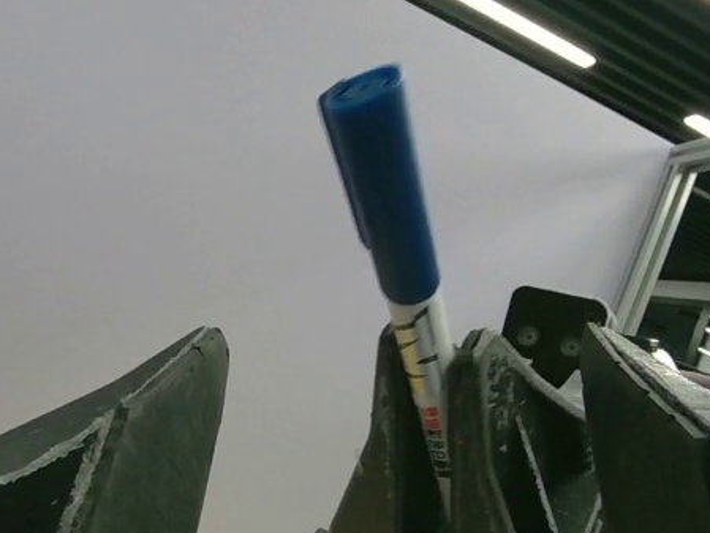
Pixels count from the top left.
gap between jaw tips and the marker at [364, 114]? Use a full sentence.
Measured at the fingertips, my distance to the marker at [364, 114] is 6.7 cm.
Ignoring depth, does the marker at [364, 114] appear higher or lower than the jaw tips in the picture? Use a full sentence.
The marker at [364, 114] is higher in the picture.
